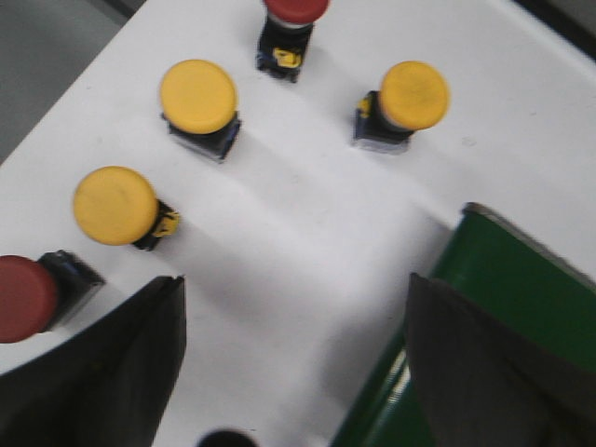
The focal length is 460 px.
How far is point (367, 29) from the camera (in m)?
0.33
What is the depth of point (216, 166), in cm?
29.9
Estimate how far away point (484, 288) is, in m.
0.24
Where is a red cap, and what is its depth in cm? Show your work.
Pixel: (28, 288)
Edges: (28, 259), (28, 336)
Apparent size = 336 - 259 = 77 px
Actual size ≈ 3.4 cm
Depth = focal length * actual size / apparent size = 460 * 3.4 / 77 = 20.3 cm
